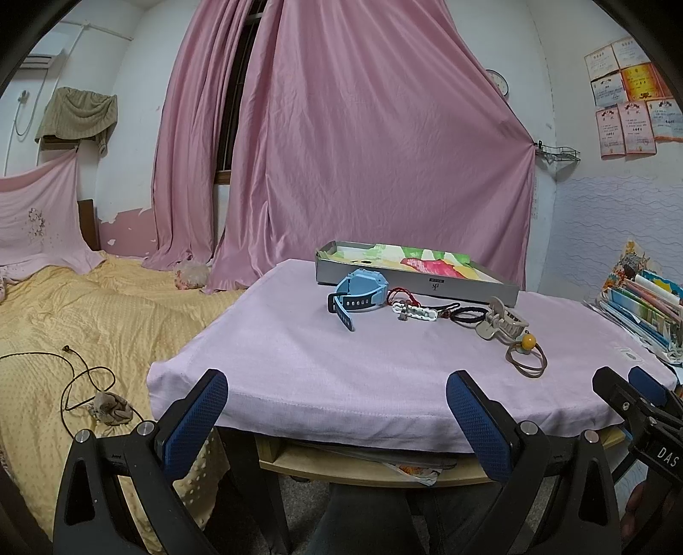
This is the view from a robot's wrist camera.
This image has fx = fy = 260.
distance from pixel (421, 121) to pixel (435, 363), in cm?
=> 125.6 cm.
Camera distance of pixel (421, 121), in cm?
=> 102.1 cm.
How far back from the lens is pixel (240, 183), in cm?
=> 110.6 cm.
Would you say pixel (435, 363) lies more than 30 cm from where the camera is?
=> No.
